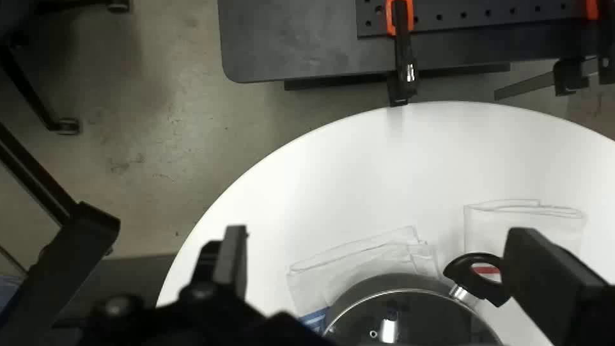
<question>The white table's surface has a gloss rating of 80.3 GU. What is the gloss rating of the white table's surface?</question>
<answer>The white table's surface has a gloss rating of 80.3 GU.</answer>
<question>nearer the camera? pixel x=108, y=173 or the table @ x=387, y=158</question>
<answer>table @ x=387, y=158</answer>
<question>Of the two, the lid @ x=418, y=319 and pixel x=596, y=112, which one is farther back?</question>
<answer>pixel x=596, y=112</answer>
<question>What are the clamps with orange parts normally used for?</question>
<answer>They are used to hold things firmly in place.</answer>
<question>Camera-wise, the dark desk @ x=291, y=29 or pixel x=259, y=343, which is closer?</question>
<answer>pixel x=259, y=343</answer>
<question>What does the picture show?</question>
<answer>A robot gripper's view of a white round table holding folded white cloths and a dark lid with a black handle, next to a dark desk with clamps on it.</answer>
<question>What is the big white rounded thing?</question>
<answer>A white round table</answer>
